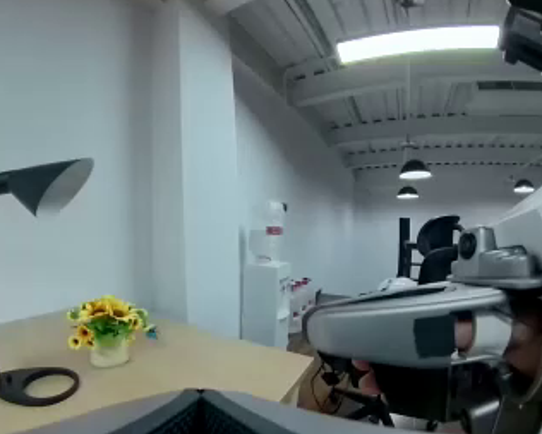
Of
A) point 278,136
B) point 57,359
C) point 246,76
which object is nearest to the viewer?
point 57,359

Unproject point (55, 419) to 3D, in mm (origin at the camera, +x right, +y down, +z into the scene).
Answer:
(-337, 332, 245)

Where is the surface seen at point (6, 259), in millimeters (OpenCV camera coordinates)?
(-939, 121, 612)

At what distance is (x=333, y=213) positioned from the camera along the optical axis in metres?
4.558

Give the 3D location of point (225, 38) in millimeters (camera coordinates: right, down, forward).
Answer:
(-244, -1232, 1638)

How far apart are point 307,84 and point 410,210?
10.737ft

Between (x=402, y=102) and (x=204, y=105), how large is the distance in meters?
3.300

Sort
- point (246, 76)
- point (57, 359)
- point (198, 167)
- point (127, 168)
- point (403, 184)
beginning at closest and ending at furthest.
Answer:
1. point (57, 359)
2. point (127, 168)
3. point (198, 167)
4. point (246, 76)
5. point (403, 184)

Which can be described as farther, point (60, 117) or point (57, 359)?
point (60, 117)

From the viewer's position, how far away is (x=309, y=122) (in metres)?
3.760

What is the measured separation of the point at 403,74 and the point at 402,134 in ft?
5.498

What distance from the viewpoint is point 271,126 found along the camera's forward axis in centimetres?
270.6

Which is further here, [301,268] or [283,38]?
[301,268]

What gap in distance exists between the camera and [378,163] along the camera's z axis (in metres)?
5.131

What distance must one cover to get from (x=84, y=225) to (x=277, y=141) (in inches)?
86.58

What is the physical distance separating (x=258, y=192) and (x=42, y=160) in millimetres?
1767

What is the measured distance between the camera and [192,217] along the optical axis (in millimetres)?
1246

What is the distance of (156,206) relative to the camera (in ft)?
4.128

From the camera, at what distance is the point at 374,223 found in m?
5.228

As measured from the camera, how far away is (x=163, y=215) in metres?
1.237

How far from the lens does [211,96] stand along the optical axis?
4.745 ft

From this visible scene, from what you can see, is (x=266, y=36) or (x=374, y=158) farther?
(x=374, y=158)

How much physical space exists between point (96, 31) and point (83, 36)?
9.4 centimetres
